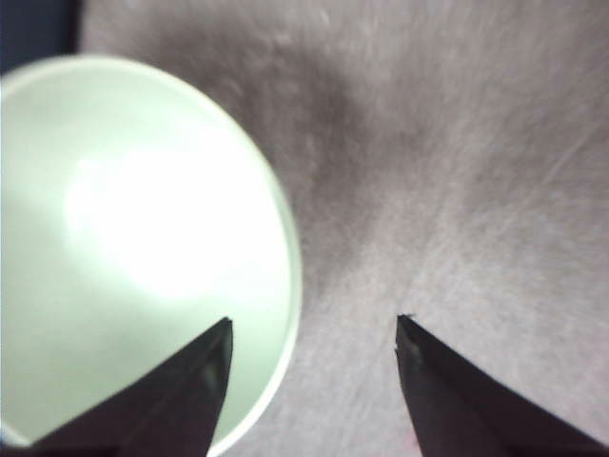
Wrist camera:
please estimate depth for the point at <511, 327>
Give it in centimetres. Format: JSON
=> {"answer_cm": 16.8}
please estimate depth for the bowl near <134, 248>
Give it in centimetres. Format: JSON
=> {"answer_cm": 19.6}
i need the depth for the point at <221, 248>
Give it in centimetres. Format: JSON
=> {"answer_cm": 18.7}
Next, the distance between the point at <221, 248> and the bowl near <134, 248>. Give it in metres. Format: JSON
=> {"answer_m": 0.042}
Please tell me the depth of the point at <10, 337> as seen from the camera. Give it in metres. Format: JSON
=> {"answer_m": 0.168}
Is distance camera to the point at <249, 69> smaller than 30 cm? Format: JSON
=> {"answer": true}
